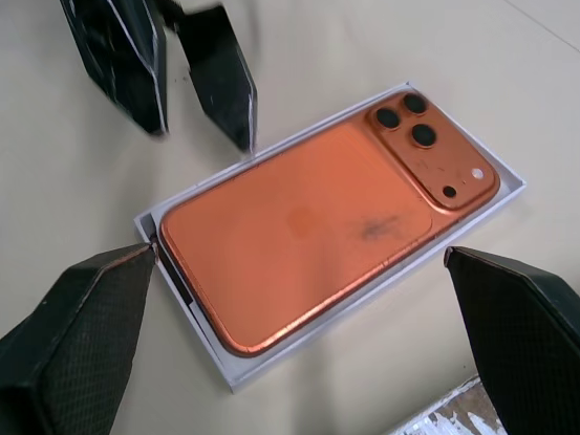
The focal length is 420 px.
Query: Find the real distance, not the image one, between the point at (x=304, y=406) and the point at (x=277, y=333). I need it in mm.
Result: Somewhere around 31 millimeters.
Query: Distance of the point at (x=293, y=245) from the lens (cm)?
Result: Looks like 19.7 centimeters.
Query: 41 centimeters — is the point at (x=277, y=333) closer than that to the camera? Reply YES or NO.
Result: YES
